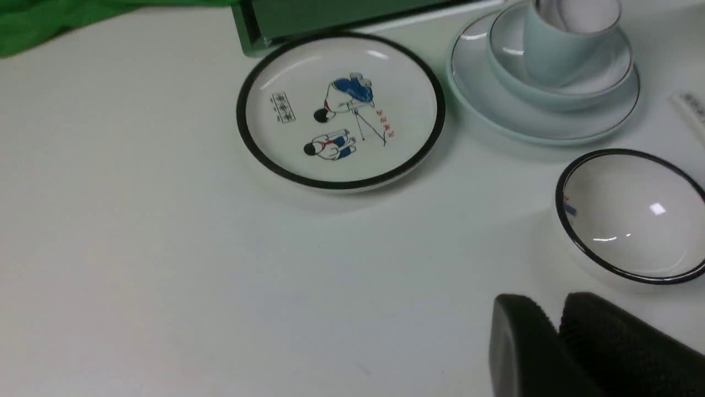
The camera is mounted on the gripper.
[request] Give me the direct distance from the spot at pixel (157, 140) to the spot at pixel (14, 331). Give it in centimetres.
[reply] ~19.3 centimetres
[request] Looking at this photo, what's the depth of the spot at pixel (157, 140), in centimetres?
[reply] I'd estimate 46.3 centimetres.
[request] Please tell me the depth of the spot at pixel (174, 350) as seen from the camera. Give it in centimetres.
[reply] 35.8 centimetres.
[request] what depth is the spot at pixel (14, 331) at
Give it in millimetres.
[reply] It's 367 millimetres away.
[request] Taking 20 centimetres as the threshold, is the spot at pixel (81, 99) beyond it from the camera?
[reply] Yes
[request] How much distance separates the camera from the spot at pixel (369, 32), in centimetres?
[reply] Somewhere near 53.9 centimetres.
